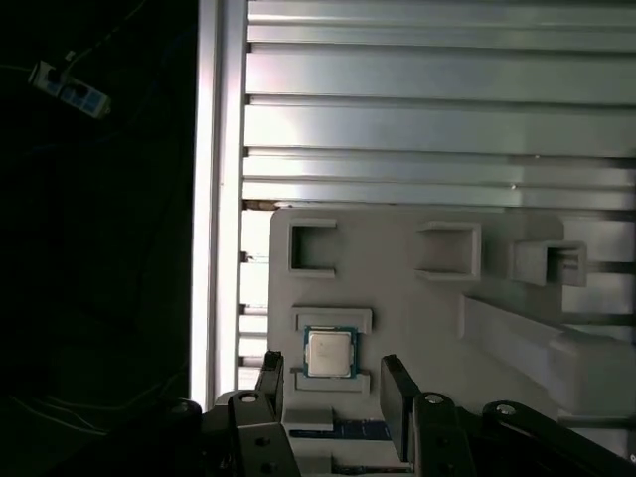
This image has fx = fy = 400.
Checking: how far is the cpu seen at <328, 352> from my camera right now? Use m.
Roughly 0.28 m
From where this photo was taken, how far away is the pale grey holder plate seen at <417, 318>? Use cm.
Roughly 29 cm
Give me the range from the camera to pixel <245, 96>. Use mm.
Roughly 301 mm
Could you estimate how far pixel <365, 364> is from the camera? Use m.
Roughly 0.29 m
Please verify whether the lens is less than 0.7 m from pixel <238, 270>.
Yep
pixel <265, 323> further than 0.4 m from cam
Nope
